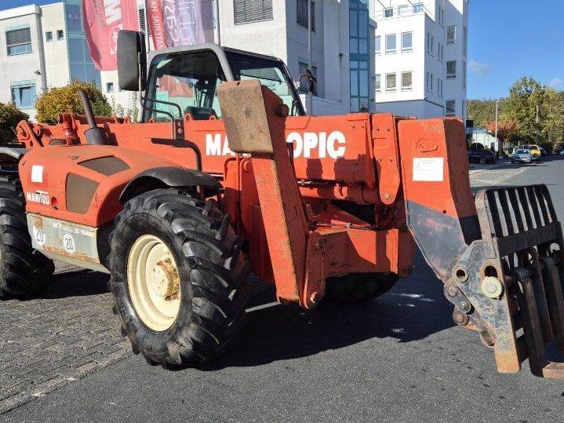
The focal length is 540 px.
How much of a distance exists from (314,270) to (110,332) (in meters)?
2.17

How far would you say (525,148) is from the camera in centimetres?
5042

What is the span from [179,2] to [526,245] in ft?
44.0

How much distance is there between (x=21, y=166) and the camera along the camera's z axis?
557 cm

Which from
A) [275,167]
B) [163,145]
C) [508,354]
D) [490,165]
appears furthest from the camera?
[490,165]

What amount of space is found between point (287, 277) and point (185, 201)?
0.87 meters

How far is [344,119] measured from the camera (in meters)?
3.82

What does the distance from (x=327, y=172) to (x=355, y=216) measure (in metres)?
0.46

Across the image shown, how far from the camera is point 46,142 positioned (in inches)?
251

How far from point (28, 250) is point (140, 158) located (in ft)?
6.13

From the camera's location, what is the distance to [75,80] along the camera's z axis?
3092cm

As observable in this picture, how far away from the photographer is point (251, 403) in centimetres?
339

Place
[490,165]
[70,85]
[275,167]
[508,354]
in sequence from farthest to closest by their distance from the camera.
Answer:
1. [490,165]
2. [70,85]
3. [275,167]
4. [508,354]

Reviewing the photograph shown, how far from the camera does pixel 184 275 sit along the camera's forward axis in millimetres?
3568

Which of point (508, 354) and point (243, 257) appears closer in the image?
point (508, 354)

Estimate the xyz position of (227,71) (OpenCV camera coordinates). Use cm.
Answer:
(-47, -120, 472)

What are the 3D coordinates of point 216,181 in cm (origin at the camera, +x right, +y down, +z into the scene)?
(-47, -22, 404)

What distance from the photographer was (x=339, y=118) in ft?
12.8

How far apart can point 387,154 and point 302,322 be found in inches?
75.6

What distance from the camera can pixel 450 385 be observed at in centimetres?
354

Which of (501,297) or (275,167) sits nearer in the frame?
(501,297)

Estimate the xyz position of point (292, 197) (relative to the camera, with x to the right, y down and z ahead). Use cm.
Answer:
(7, -9, 356)
